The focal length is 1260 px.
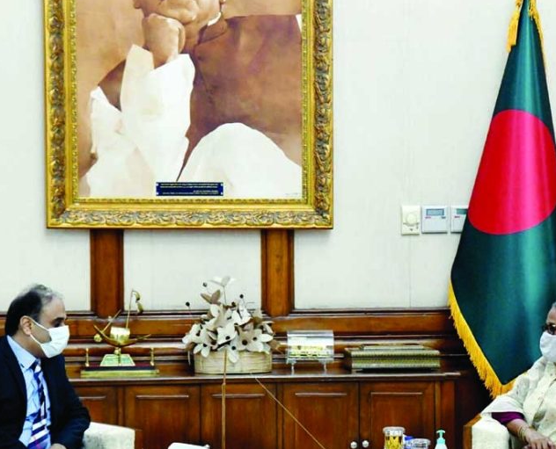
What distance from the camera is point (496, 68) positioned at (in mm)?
5878

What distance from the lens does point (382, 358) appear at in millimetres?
5478

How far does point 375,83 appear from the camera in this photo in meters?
5.85

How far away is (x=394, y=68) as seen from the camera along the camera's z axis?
586cm

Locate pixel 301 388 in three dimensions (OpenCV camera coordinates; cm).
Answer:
(10, 71, 540)

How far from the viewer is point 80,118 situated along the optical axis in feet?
18.8

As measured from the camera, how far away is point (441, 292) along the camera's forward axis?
5866 millimetres

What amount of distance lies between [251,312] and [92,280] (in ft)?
2.42

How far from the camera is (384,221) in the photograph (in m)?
5.86

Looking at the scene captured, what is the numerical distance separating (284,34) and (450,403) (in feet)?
6.02

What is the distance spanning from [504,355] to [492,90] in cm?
127

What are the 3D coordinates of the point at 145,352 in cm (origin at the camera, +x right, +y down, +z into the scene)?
(-60, 58, 568)

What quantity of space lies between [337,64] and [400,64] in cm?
30

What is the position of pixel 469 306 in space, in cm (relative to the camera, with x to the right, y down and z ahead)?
(86, 37, 565)

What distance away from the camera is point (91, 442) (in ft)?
15.1

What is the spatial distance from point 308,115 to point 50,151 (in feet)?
3.88

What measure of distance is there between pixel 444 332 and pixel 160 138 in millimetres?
1590

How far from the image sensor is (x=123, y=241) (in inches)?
227
